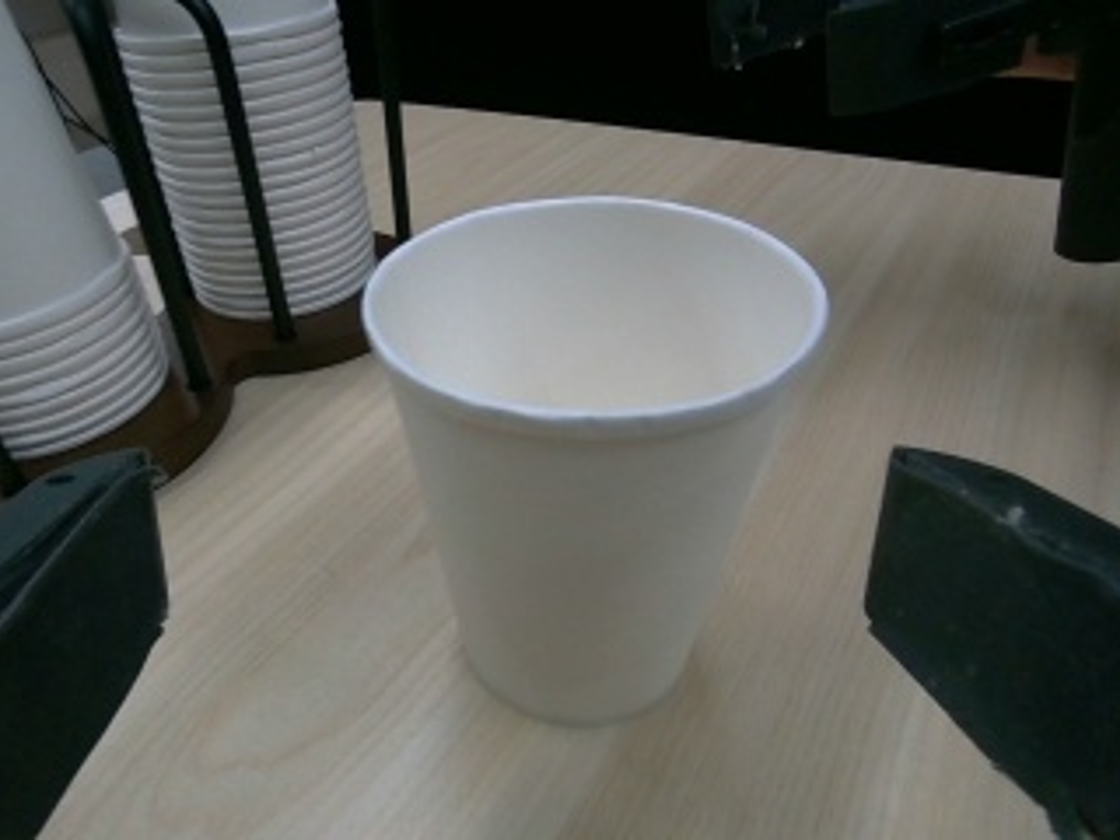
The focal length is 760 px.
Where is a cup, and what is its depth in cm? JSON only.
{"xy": [596, 327], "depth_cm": 16.2}
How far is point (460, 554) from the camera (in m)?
0.139
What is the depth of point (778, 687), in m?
0.166
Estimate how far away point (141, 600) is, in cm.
8.4
